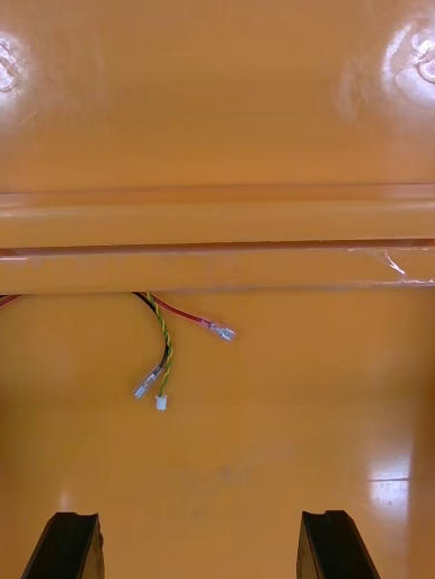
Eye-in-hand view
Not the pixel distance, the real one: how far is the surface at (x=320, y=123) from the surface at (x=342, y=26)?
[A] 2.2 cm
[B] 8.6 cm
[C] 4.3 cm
[C] 4.3 cm
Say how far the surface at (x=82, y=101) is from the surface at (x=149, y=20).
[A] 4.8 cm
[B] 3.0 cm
[A] 4.8 cm
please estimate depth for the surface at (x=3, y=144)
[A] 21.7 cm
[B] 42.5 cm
[A] 21.7 cm
